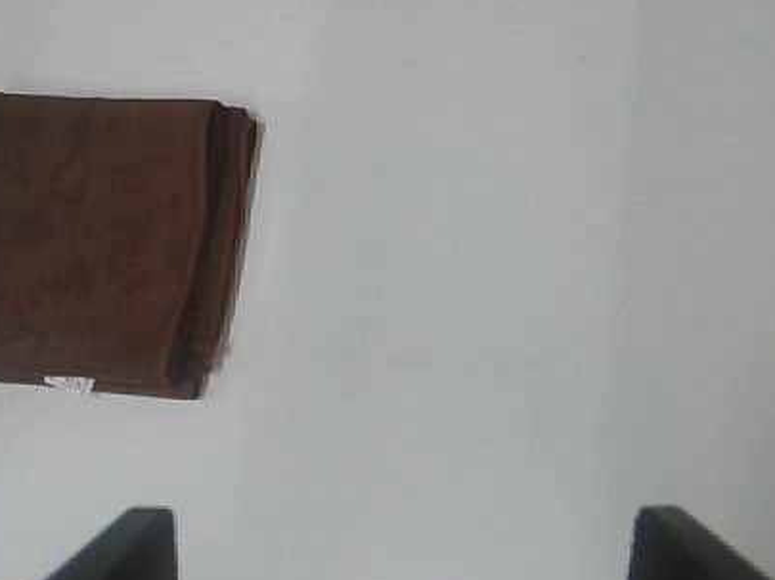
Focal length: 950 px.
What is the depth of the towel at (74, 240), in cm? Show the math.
Physical span: about 14.7 cm
Opposite edges: (61, 377), (88, 99)
Span in pixels = sqrt((88 - 61)^2 + (377 - 99)^2) = 279 px
Distance = focal length * physical span / span in pixels = 950 * 14.7 / 279 = 50.1 cm
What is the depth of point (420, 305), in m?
0.446
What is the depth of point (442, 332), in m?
0.440
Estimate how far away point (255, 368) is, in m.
0.457
